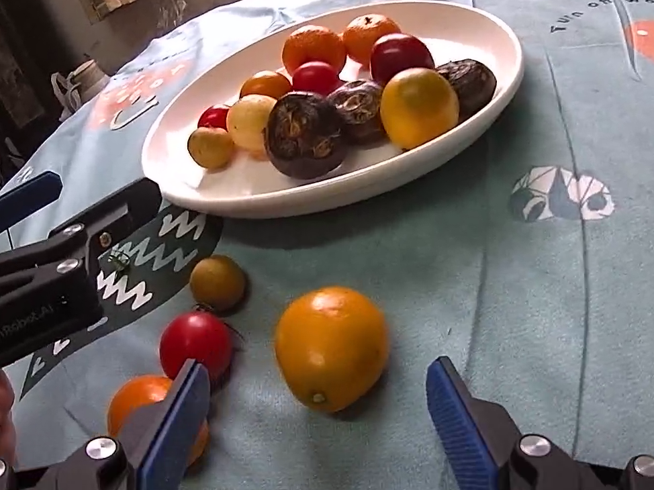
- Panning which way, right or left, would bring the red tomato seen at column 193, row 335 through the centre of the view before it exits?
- Left.
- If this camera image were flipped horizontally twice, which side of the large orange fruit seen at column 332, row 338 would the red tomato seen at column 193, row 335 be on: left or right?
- Left.
